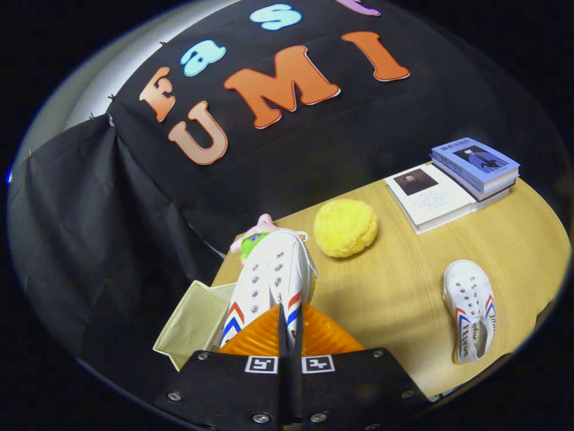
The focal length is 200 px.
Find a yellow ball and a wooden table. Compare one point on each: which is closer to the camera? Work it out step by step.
Yellow ball: pixel (345, 227), depth ≈ 40.9 cm
Wooden table: pixel (399, 287), depth ≈ 31.7 cm
Comparison: 31.7 < 40.9
Closer to the camera: wooden table
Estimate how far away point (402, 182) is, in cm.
51.2
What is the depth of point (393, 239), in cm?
41.6
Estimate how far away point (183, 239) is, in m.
0.979
